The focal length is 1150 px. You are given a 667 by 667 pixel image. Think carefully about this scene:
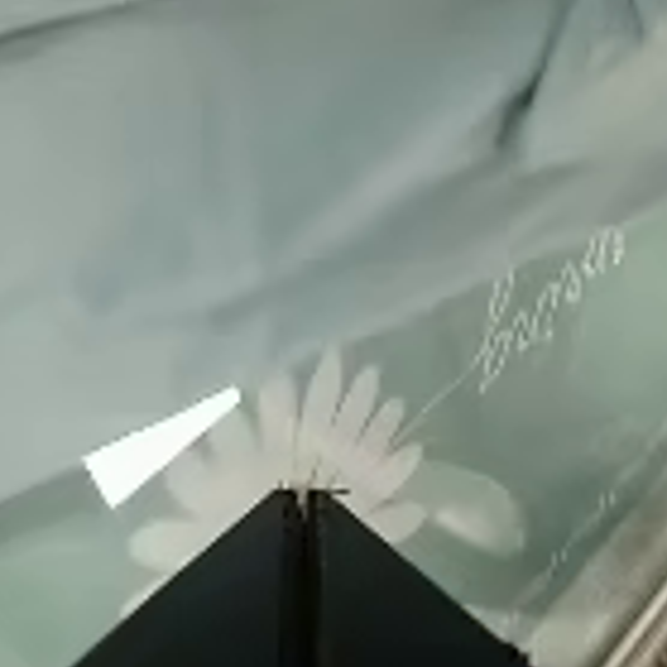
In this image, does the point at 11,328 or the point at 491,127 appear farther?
the point at 491,127

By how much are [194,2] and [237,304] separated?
81 millimetres

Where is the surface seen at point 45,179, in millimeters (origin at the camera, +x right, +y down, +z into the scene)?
(-67, -36, 268)

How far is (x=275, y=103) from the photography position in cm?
31.1

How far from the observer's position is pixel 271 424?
337mm

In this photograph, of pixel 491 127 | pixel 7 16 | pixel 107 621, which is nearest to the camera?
pixel 7 16

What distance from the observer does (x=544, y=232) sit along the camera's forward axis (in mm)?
411

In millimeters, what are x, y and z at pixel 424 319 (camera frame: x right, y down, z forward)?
(30, -5, 375)

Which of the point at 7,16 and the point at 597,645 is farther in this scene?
the point at 597,645

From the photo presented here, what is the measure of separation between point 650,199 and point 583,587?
16.2 cm

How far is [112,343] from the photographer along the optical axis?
0.956ft

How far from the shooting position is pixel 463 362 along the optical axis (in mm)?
394

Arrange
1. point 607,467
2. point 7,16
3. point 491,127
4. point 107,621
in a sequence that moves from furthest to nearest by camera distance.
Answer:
1. point 607,467
2. point 491,127
3. point 107,621
4. point 7,16

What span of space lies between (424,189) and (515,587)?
0.17m

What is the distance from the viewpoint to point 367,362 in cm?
36.0

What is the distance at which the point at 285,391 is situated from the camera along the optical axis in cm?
33.8

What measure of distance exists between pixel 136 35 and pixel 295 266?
0.08 meters

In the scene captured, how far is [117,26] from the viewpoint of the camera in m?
0.27

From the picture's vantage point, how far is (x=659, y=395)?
1.619ft

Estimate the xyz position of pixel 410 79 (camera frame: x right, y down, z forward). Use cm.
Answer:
(2.3, -7.6, 34.6)

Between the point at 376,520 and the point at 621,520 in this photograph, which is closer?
the point at 376,520

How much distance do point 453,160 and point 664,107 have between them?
0.406 feet

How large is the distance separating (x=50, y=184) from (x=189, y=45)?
51 millimetres
